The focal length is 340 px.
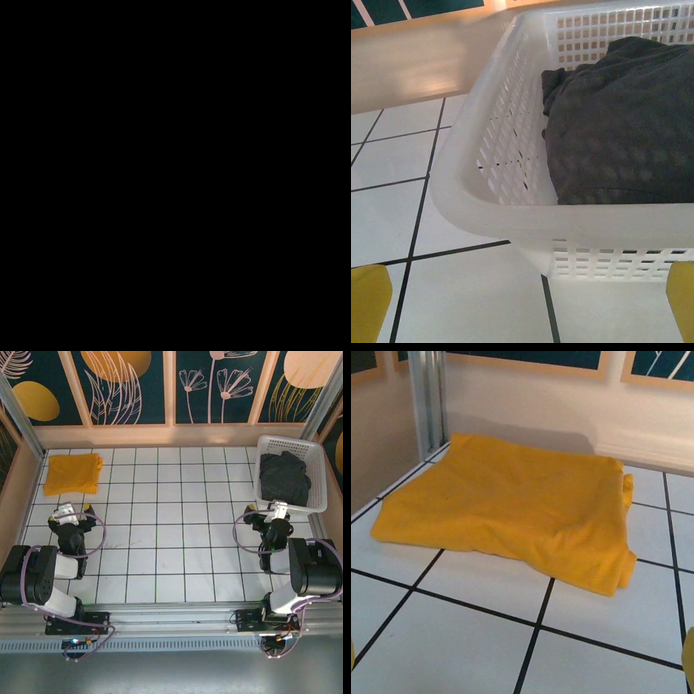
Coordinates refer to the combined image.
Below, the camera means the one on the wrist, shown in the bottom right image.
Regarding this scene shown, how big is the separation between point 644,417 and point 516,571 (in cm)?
29.4

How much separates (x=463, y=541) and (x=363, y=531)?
0.105 m

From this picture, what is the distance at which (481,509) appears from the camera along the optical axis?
28.0cm

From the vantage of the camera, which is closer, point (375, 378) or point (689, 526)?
point (689, 526)

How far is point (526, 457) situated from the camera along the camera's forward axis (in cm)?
39.0

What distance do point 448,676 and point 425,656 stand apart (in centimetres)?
2.0

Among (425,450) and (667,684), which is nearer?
(667,684)

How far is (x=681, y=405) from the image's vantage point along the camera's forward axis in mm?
424

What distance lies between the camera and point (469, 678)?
0.200m

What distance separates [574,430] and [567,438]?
1.5 cm

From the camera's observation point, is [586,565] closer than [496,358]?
Yes

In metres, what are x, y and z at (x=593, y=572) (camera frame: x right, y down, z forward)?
(0.053, 0.037, 0.252)

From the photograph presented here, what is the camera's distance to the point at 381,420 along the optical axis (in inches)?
16.54

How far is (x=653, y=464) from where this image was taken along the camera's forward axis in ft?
1.537

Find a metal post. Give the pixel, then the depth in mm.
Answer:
[425, 379], 468 mm

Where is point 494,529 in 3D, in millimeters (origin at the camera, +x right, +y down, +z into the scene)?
(-22, 5, 262)

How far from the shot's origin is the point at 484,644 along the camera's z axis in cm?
22.0

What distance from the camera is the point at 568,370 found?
0.440 m
